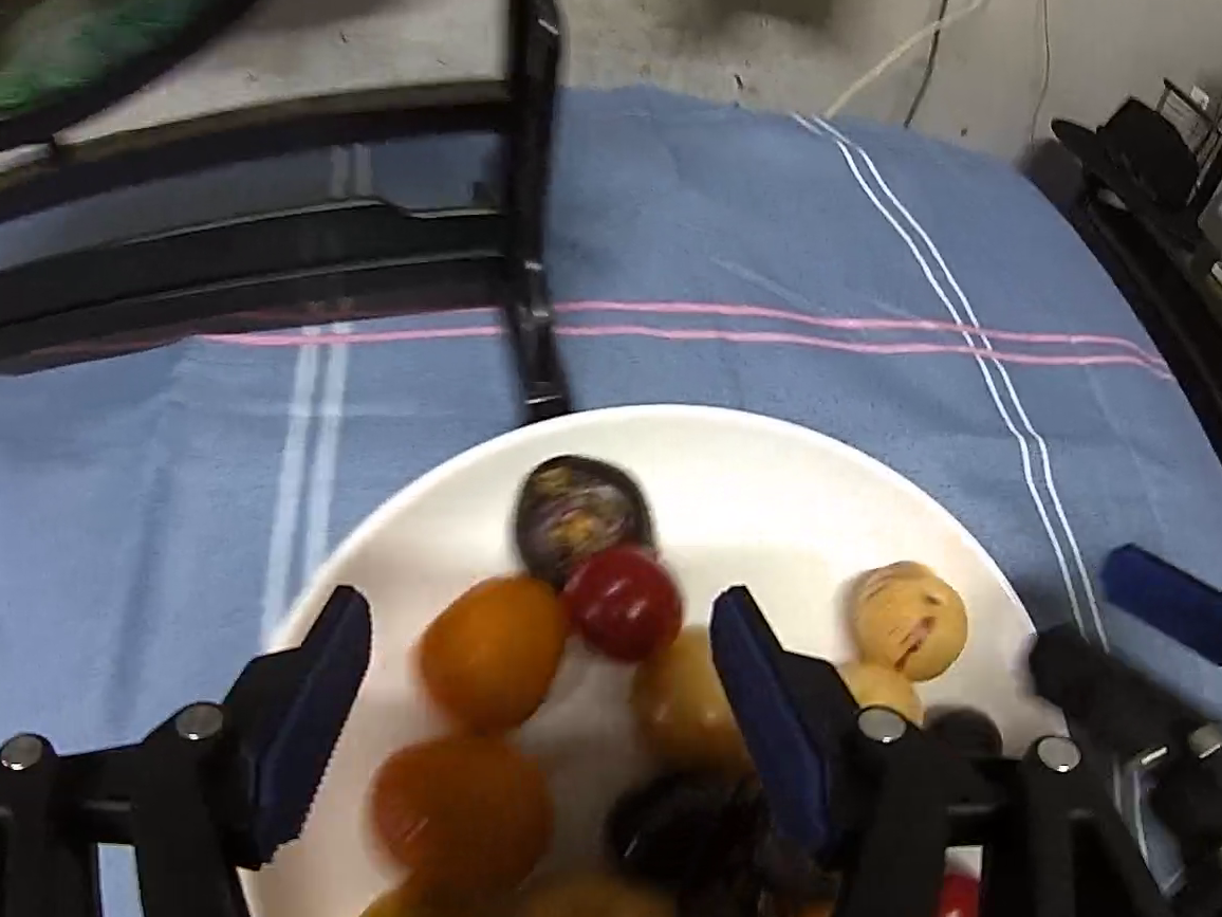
From the image, the width of the red cherry tomato @ 623,598 is estimated at 28 mm.
The z-distance from the camera to the cloth @ 100,536 is 198 mm.
As for the white plate @ 758,502 and the red cherry tomato @ 623,598, the farther away is the white plate.
In the real scene, the red cherry tomato @ 623,598 and the white plate @ 758,502 are separated by 71 mm, point to point.
